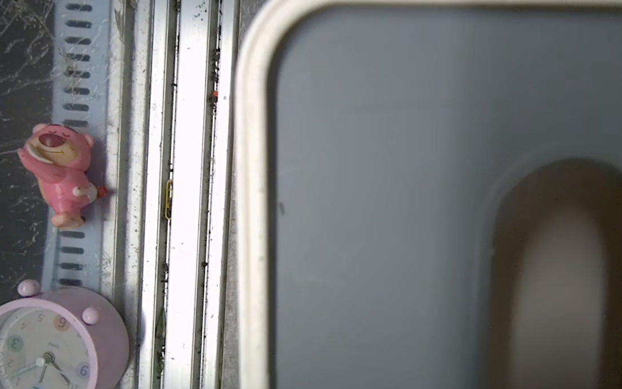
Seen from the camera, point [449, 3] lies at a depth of 2.5 in.
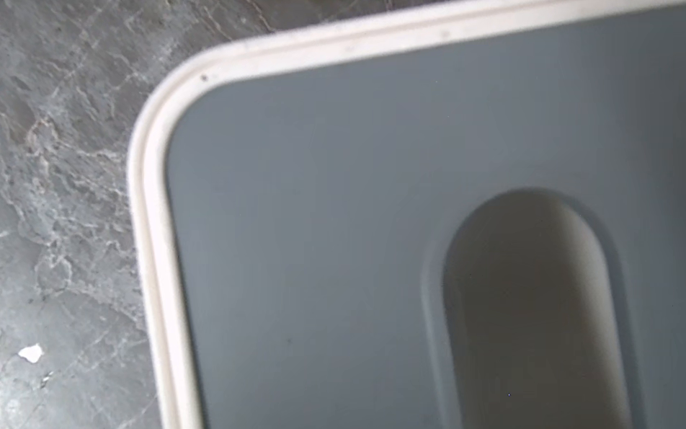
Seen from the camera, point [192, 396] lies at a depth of 2.9 in.
